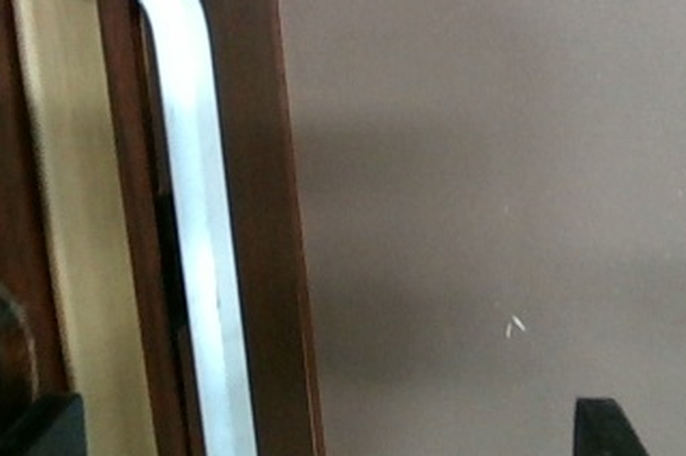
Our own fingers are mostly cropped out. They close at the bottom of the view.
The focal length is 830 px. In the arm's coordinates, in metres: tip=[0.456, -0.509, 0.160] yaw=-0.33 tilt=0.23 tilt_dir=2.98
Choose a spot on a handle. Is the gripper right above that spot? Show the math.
Handle: pixel (172, 7)
Spot straight below the gripper: (451, 233)
Offset right in the image ≈ -0.034 m
Offset up in the image ≈ 0.086 m
Image right, in the arm's axes = (cos(yaw), sin(yaw)) = (cos(-0.33), sin(-0.33)) = (0.946, -0.324)
Image up, in the arm's axes = (-sin(yaw), cos(yaw)) = (0.324, 0.946)
Move = offset right × image right + offset up × image up = -0.034 × (0.946, -0.324) + 0.086 × (0.324, 0.946) = (-0.004, 0.092) m
Goal = tip + move = (0.456, -0.509) + (-0.004, 0.092) = (0.452, -0.417) m
Distance to move = √((-0.004)² + 0.092²) = 0.092 m
Lined up (within 0.02 m)? 0.092 ≥ 0.02, so no
